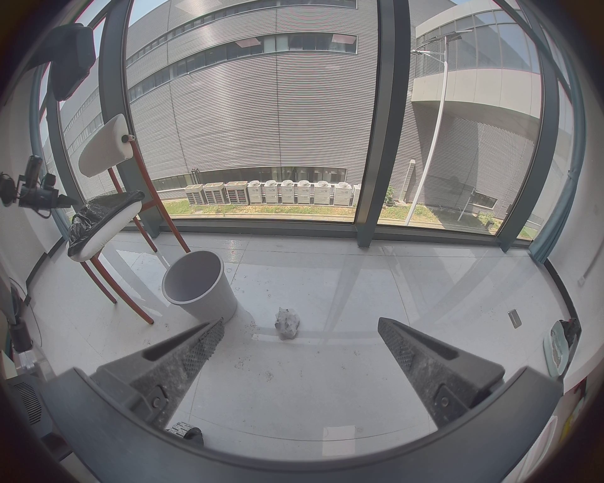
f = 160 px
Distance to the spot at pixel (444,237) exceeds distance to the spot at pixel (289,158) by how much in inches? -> 6 inches
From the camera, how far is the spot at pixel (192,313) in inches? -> 18 inches
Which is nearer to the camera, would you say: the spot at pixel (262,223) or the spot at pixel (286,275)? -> The spot at pixel (286,275)
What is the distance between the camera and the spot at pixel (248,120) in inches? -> 26 inches
